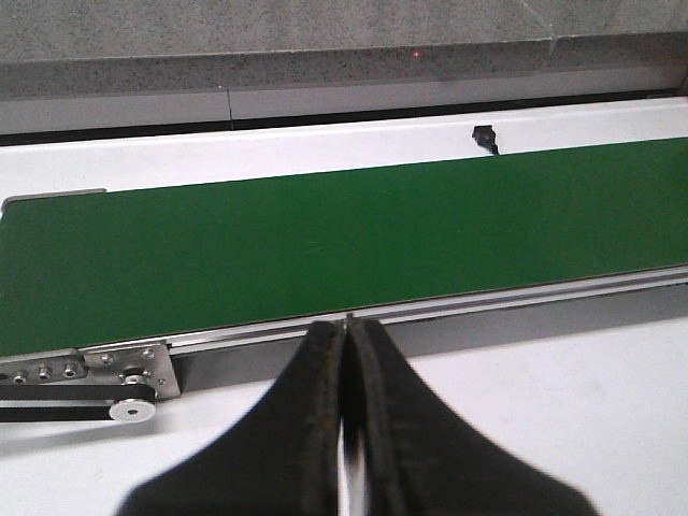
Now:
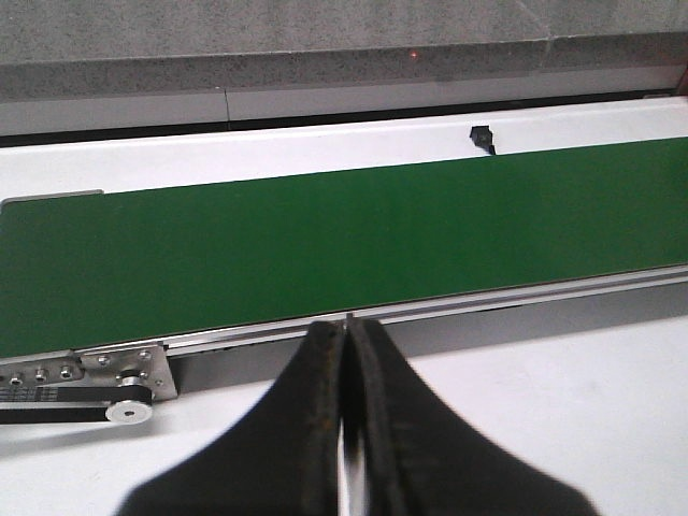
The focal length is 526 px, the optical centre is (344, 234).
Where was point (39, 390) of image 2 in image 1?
[43, 389]
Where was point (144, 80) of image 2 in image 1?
[147, 78]
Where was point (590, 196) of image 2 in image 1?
[594, 196]
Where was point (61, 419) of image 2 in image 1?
[65, 418]
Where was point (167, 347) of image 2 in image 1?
[170, 346]
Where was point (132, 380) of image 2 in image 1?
[135, 378]
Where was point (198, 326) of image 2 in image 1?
[199, 325]
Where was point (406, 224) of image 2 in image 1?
[410, 223]
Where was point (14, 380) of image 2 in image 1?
[17, 378]
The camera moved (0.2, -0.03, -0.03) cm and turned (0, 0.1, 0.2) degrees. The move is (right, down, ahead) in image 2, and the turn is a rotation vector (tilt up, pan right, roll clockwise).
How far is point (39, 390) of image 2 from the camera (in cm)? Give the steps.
Match in image 1: (43, 389)
Lens distortion: small
Corrected for the turn = (43, 389) rotated by (0, -0.1, -0.2) degrees = (42, 390)
Shift in x = 42 - 39 = 3 px, too small to triangulate
Depth ≈ 31.8 cm
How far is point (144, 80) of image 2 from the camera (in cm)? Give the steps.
Match in image 1: (147, 78)
Lens distortion: small
Corrected for the turn = (147, 78) rotated by (0, -0.1, -0.2) degrees = (145, 79)
Shift in x = 145 - 144 = 1 px, too small to triangulate
Depth ≈ 55.3 cm
